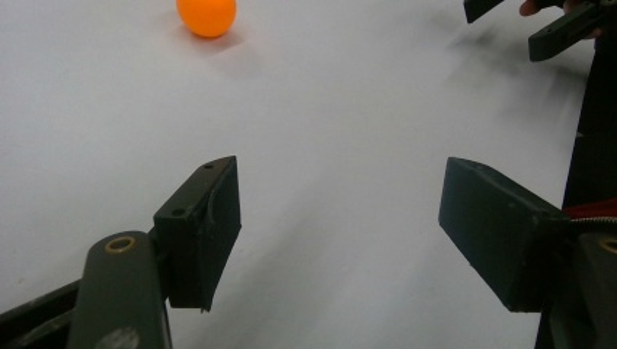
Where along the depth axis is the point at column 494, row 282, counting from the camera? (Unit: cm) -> Approx. 8.0 cm
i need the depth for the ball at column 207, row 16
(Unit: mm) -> Approx. 210 mm
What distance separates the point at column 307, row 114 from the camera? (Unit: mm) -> Approx. 206 mm
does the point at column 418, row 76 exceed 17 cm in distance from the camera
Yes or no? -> Yes
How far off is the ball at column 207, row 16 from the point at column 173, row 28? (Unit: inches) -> Approx. 1.5 in
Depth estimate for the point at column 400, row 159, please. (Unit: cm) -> Approx. 20.0 cm
